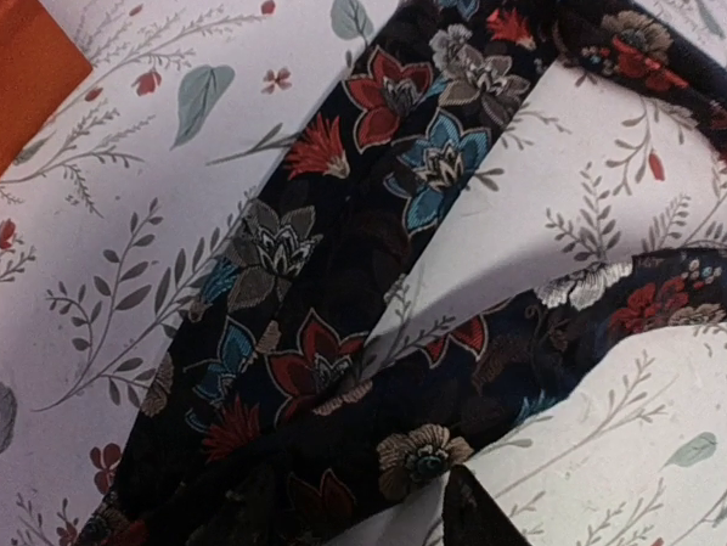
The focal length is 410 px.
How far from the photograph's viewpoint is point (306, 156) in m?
0.110

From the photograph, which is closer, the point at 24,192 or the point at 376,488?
the point at 376,488

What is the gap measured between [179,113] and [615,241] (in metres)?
0.146

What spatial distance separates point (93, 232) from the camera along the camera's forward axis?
0.113 metres

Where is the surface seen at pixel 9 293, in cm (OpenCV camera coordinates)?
(-12.5, 0.7, 10.9)

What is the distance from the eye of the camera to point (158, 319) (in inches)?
4.26

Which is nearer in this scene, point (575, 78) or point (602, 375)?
point (602, 375)

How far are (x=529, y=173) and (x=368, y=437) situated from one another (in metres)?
0.088

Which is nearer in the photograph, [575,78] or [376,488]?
[376,488]

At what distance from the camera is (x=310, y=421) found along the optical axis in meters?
0.097

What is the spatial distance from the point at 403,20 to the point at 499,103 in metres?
0.044

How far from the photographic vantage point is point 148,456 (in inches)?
3.78

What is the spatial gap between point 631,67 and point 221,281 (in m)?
0.145

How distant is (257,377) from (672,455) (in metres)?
0.131

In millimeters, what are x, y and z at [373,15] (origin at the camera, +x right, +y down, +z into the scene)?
(4, -93, 130)

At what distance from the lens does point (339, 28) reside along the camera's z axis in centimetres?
12.8

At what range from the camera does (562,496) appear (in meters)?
0.098

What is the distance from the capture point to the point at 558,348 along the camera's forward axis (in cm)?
10.1

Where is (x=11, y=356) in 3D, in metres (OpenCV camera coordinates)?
(-0.121, 0.029, 0.105)

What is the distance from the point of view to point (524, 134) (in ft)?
0.394

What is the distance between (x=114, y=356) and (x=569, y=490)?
0.138m
